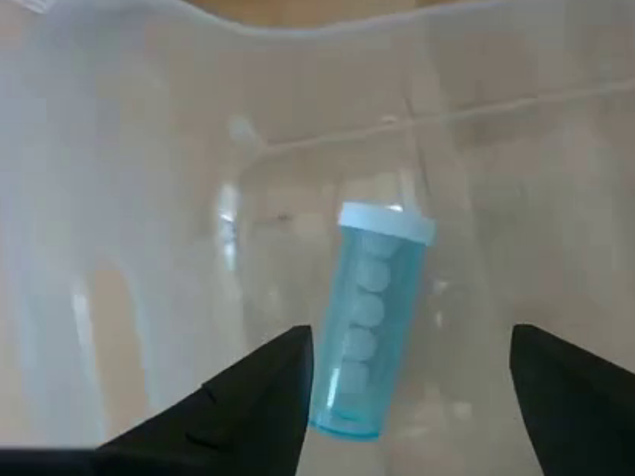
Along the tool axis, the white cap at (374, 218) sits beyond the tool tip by 4 centimeters.
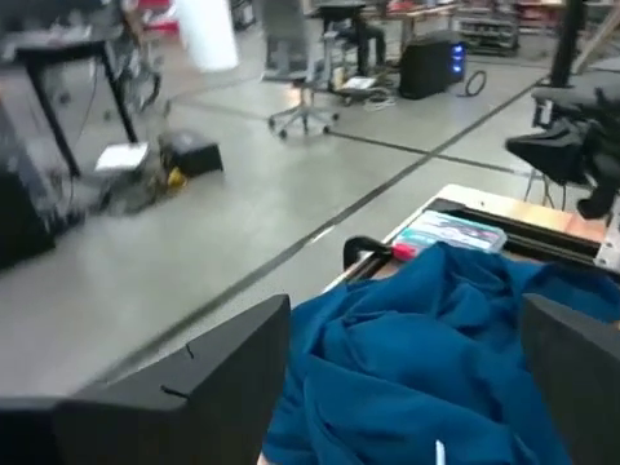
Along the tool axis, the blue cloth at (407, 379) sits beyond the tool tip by 20 centimeters.
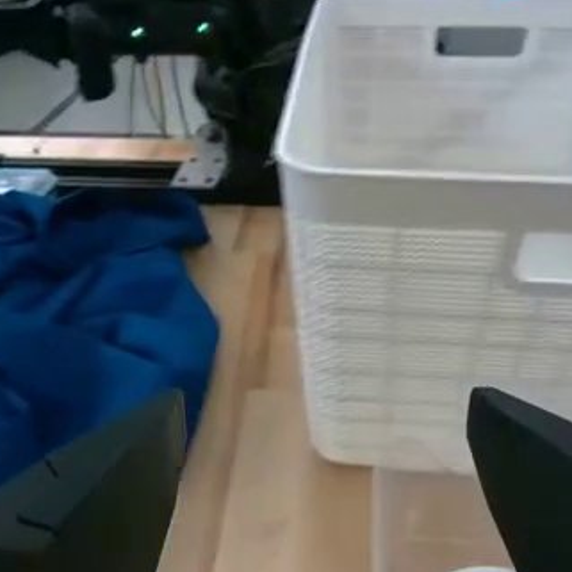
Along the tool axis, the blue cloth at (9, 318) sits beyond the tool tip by 26 centimeters.
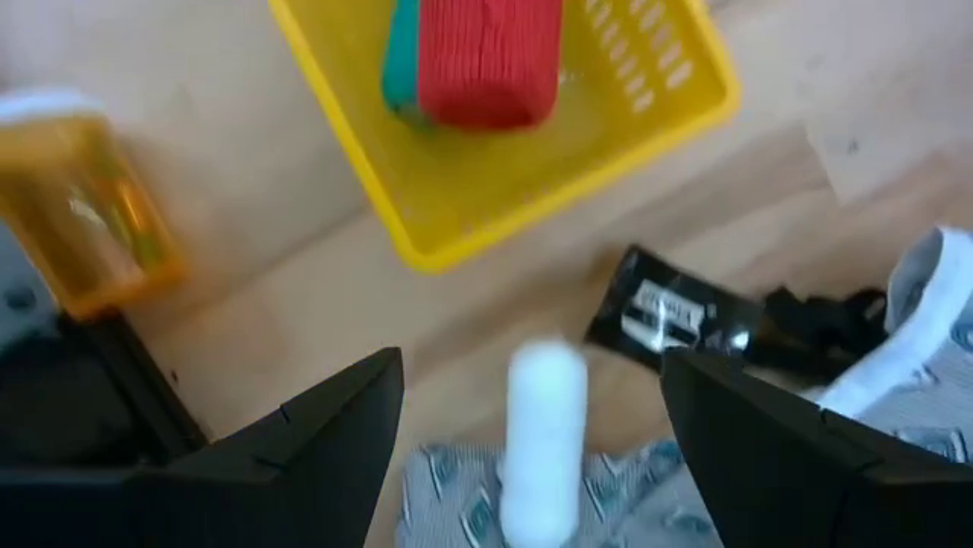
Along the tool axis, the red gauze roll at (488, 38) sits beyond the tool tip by 4 centimeters.
